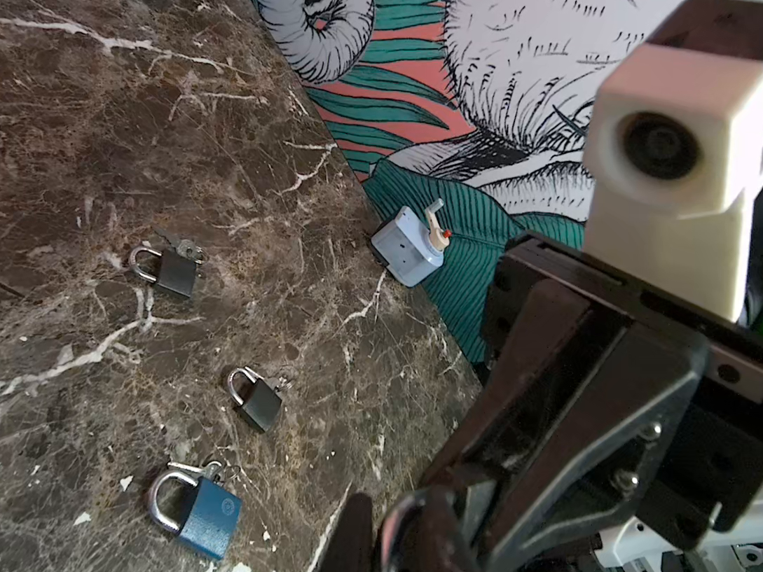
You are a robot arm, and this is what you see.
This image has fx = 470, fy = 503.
**Question:** Would you need to subtract from the blue padlock at (210,507)'s x-coordinate to reach the centre's x?
**Answer:** no

**Question:** If you covered the right half of this photo with your hand, would most of the blue padlock at (210,507) still be visible?
**Answer:** yes

